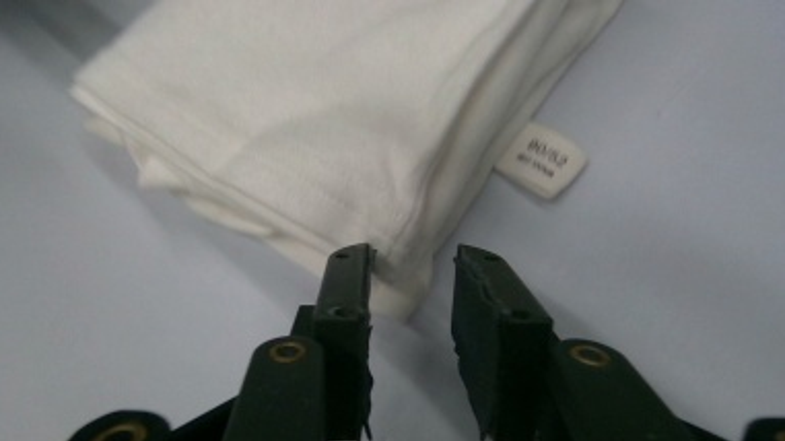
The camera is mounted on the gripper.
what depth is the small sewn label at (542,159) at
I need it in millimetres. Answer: Roughly 137 mm
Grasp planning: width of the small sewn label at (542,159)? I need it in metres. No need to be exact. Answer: Roughly 0.02 m
